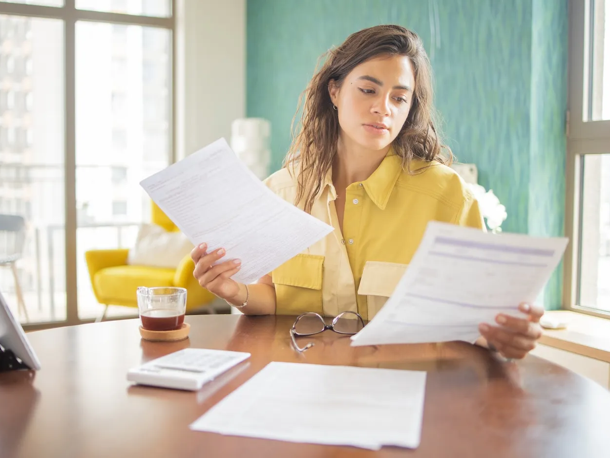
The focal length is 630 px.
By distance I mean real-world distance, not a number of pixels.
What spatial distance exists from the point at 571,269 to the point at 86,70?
3.87 meters

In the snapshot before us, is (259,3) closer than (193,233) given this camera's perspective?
No

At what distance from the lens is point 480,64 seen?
2.97m

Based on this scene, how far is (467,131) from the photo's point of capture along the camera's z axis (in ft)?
10.0

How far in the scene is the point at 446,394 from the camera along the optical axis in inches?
38.8

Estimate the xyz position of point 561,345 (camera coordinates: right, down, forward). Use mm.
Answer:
(942, 428, 2299)

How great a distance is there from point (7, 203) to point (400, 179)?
13.1 feet

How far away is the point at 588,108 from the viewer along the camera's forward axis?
9.10ft

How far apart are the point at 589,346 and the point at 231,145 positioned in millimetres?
3445

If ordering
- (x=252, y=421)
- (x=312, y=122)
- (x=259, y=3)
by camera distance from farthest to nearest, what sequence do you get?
(x=259, y=3) → (x=312, y=122) → (x=252, y=421)

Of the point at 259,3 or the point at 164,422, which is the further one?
the point at 259,3

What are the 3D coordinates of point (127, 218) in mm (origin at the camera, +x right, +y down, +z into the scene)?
(-1469, -85, 5223)

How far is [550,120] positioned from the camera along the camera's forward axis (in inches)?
111

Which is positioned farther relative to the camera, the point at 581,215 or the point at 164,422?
the point at 581,215

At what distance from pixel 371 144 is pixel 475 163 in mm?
1550

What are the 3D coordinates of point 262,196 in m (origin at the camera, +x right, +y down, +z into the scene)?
(-0.09, -0.07, 1.30)

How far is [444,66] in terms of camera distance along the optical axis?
315cm

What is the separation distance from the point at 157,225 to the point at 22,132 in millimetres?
1266

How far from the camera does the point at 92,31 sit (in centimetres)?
494

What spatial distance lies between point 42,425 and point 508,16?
2.63m

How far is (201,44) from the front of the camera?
201 inches

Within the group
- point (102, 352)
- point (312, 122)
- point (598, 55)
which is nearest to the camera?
point (102, 352)

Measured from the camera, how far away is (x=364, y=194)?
1.67 metres
